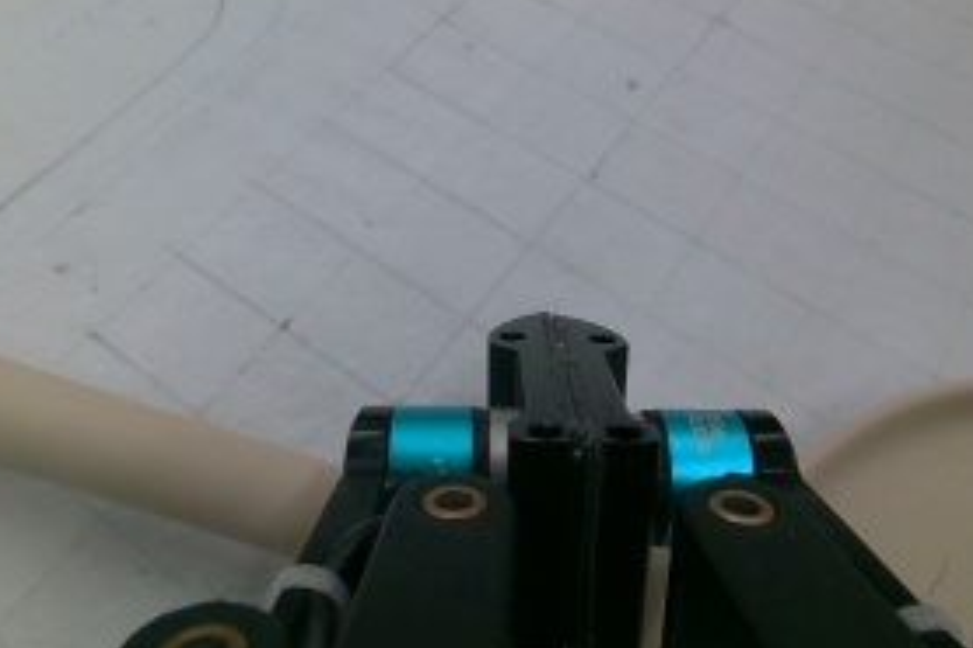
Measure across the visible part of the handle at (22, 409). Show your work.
Real size ≈ 1.4 cm
Edges: (5, 463), (36, 370)
Size in the image = √((36 - 5)² + (463 - 370)²) = 98 px
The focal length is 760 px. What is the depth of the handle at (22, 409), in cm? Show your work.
Distance = focal length × real size / size in the image = 760 × 1.4 / 98 = 10.9 cm
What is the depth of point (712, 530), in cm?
6.6
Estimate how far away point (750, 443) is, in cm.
7.9
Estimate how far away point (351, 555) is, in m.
0.068
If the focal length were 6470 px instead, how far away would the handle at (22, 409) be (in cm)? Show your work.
Distance = focal length × real size / size in the image = 6470 × 1.4 / 98 = 92.4 cm
